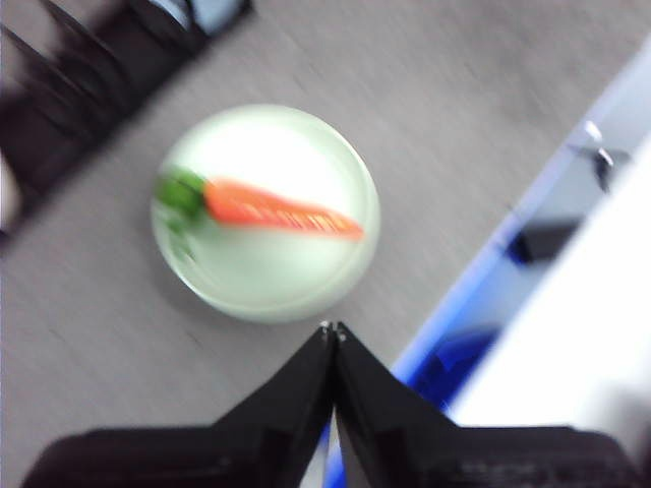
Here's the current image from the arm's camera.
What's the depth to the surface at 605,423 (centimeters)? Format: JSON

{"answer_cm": 37}

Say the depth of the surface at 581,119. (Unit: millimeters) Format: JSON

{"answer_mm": 472}

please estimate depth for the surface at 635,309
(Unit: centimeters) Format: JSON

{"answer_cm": 40}

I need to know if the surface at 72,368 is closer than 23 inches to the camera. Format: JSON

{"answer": true}

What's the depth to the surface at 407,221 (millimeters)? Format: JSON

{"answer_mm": 441}

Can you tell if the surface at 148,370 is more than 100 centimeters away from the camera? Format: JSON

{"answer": false}

